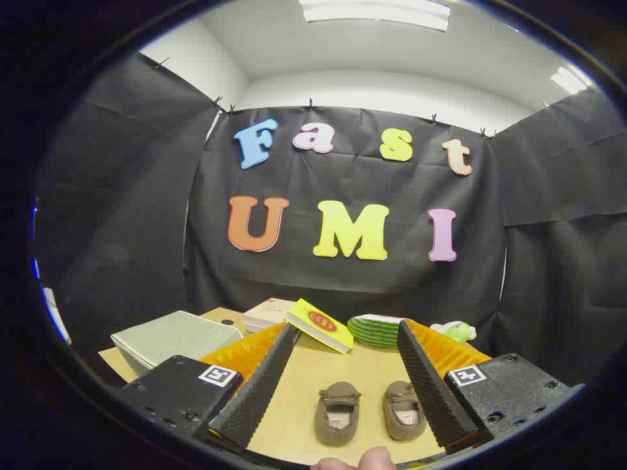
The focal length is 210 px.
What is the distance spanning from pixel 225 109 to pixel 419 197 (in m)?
1.565

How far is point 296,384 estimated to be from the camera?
0.410 metres

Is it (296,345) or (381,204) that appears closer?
(296,345)

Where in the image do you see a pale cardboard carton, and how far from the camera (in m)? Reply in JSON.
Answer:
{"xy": [267, 313], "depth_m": 0.699}

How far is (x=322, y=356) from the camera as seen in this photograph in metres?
0.573

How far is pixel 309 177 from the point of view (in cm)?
107.0

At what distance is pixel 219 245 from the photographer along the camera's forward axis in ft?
3.601

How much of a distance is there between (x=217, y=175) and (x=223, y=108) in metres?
0.703

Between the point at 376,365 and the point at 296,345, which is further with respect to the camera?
the point at 296,345

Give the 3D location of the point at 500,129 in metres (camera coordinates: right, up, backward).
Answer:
(1.288, 0.922, -0.897)

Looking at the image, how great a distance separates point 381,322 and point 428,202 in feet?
2.294

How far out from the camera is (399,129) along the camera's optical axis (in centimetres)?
101.5

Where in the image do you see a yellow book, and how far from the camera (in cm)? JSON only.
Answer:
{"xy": [320, 324], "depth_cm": 67.3}

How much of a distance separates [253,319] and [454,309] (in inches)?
36.67

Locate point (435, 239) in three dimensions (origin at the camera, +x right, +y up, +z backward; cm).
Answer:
(57.7, -1.9, -90.3)

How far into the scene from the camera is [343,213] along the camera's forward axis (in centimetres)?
100.8

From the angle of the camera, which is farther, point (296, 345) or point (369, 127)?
point (369, 127)

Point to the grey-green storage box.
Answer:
[175, 337]

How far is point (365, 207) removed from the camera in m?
0.992

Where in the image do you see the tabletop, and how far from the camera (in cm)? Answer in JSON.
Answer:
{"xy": [305, 391], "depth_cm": 37.9}

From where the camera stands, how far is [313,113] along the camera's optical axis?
113.9 cm
